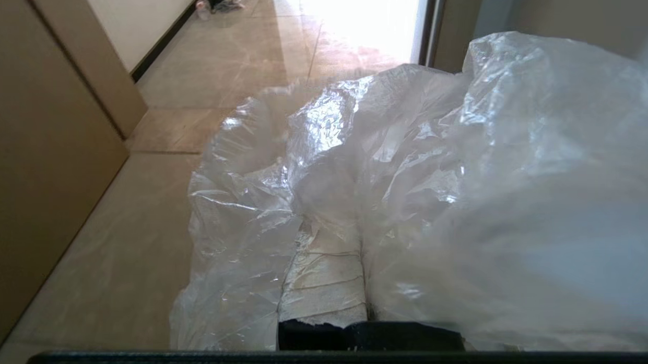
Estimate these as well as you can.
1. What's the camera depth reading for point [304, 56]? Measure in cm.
153.3 cm
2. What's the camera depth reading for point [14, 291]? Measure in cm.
76.6 cm
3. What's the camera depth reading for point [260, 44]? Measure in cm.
162.6 cm
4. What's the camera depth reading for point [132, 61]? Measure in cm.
144.7 cm
